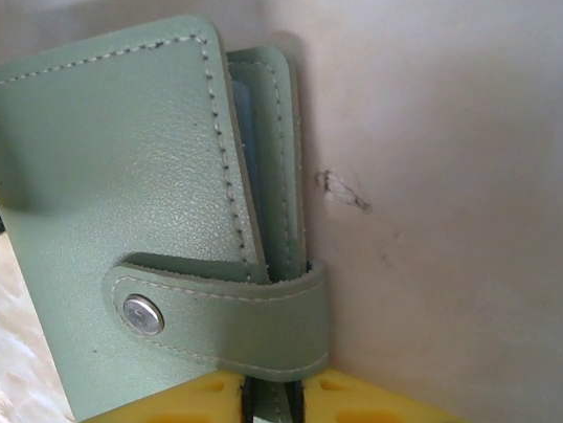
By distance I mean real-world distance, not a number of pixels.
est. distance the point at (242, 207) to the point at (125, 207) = 26mm
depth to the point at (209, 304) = 76mm
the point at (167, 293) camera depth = 79mm
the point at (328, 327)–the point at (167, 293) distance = 33mm
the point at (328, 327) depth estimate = 83mm
